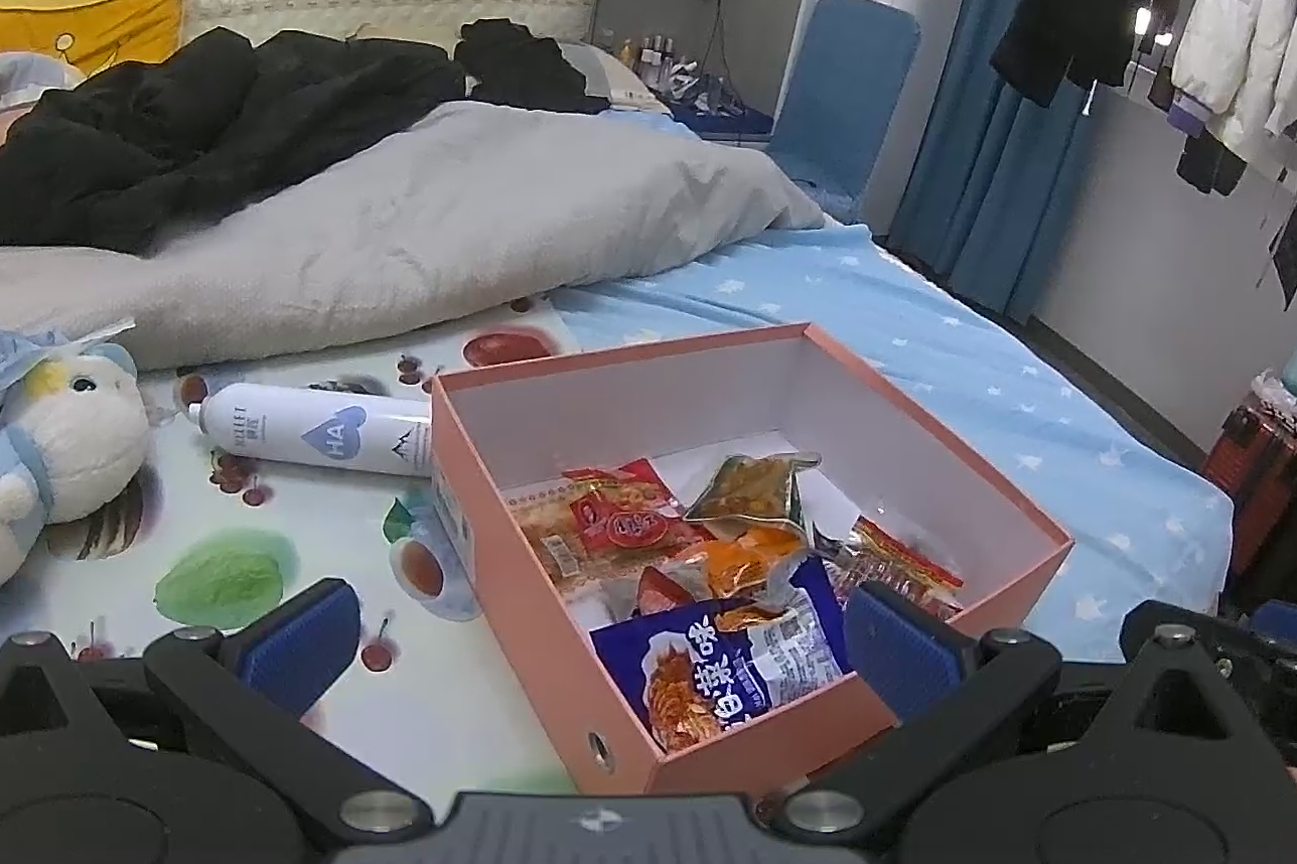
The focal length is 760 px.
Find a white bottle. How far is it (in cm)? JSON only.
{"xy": [309, 440], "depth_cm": 54.0}
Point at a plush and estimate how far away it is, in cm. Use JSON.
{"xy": [17, 475], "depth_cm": 38.6}
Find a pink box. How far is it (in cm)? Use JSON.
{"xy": [918, 430], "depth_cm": 54.8}
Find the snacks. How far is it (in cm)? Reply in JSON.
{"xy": [712, 556], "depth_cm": 51.1}
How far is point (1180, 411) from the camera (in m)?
1.864
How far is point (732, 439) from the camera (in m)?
0.675
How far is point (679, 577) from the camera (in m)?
0.480
